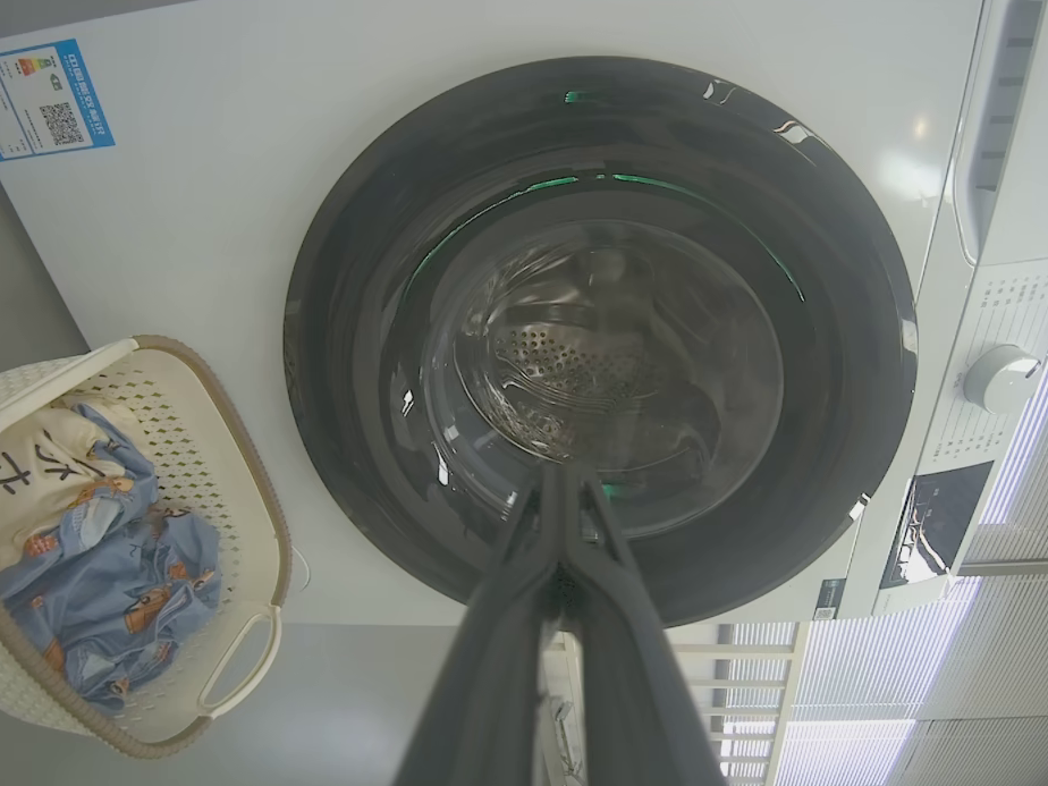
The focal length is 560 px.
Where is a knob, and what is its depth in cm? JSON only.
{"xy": [998, 378], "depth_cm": 43.6}
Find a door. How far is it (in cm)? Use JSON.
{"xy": [871, 322], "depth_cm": 38.9}
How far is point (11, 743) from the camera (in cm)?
40.7
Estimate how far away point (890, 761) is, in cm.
241.3
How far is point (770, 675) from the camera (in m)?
1.98
